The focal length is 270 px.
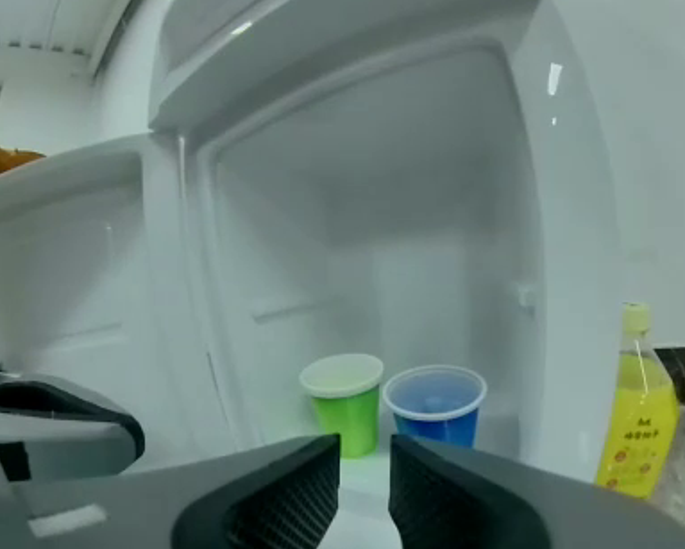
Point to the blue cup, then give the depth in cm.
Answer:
(435,405), 19.0 cm

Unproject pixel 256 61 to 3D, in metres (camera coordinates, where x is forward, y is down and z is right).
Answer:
(0.167, -0.152, -0.063)

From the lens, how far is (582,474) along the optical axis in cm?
8.8

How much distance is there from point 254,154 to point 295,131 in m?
0.048

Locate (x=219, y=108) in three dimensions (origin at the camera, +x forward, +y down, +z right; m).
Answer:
(0.207, -0.143, -0.106)

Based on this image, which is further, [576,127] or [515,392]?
[515,392]

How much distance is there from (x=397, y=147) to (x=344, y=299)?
0.188 m

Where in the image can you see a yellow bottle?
[635, 419]

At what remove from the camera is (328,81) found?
0.164 m

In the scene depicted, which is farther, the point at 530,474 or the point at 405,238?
the point at 405,238

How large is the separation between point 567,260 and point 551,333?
37mm

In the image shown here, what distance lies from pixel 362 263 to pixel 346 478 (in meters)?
0.231

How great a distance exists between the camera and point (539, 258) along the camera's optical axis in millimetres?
120

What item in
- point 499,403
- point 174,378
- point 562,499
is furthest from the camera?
point 499,403

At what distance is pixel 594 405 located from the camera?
89 millimetres

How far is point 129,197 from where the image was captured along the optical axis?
231 mm

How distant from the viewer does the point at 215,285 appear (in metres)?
0.225

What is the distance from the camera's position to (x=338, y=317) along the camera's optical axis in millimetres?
346

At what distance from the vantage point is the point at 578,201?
0.309 ft
